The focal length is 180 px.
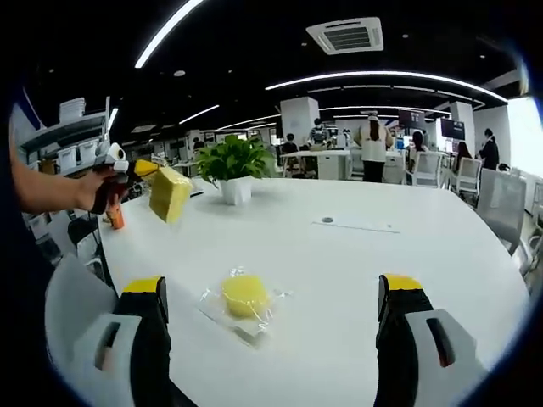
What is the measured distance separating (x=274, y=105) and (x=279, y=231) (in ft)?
19.390

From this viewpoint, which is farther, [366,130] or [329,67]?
[329,67]

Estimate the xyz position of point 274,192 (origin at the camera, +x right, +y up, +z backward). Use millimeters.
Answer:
(10, 44, -1012)

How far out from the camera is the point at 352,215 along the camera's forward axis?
600mm

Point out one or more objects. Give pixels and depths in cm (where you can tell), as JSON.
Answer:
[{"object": "potted plant", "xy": [232, 167]}, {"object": "clear plastic wrapper", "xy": [222, 307]}, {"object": "white counter", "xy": [355, 280], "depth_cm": 30.6}, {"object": "round yellow silicone block", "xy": [244, 295], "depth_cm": 26.0}, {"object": "larger yellow block", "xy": [170, 194], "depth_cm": 26.4}]

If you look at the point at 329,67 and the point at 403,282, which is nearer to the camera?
the point at 403,282

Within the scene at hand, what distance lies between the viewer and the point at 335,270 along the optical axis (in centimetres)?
35.0

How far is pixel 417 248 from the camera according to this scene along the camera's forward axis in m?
0.342

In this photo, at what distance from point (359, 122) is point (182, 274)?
692.5 cm

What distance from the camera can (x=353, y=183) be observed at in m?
1.050

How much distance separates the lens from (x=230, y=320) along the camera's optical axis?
0.818 feet

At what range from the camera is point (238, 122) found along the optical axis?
5.701 metres

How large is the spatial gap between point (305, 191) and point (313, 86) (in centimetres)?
476.2

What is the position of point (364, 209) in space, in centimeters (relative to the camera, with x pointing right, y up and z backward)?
(36.2, -3.3, -64.1)

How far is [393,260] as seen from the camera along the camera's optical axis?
33.1 cm

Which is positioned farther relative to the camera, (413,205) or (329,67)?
(329,67)

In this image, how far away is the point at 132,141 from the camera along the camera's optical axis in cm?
481.0

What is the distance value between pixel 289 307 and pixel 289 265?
0.124m
